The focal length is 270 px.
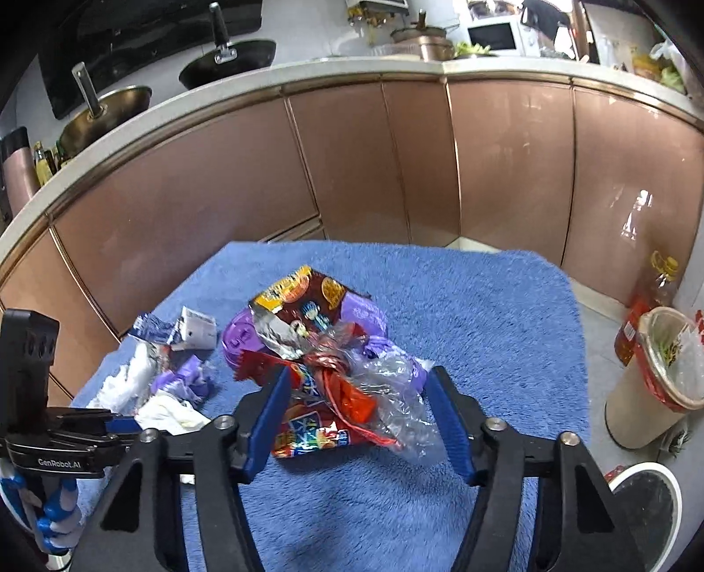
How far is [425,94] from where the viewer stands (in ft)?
2.183

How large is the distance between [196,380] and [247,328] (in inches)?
3.02

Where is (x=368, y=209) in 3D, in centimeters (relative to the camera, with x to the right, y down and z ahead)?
(3.1, -25.2, 73.3)

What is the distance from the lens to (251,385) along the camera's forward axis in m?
0.223

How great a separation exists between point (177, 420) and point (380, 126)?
0.770m

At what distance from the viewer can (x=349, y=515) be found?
0.413 feet

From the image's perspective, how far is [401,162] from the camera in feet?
2.398

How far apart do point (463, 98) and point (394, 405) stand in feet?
3.209

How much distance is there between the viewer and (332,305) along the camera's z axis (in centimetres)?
25.1

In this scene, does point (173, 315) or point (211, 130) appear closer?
point (173, 315)

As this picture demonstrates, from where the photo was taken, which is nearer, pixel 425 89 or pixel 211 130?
pixel 211 130

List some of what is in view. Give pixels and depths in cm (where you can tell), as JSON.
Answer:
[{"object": "clear plastic wrapper", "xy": [387, 387]}, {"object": "oil bottle", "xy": [647, 304]}, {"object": "red snack packet", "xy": [313, 423], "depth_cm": 14.7}, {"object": "lined trash bin", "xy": [656, 379]}, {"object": "white round bin", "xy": [647, 497]}]

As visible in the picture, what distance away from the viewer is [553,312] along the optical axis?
0.203 metres

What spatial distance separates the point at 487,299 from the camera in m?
0.238

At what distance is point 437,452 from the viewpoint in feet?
0.355

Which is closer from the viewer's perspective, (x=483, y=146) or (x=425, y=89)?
(x=425, y=89)

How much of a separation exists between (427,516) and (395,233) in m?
0.797

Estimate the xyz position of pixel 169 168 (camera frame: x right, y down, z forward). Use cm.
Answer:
(-36.3, -25.3, 38.5)
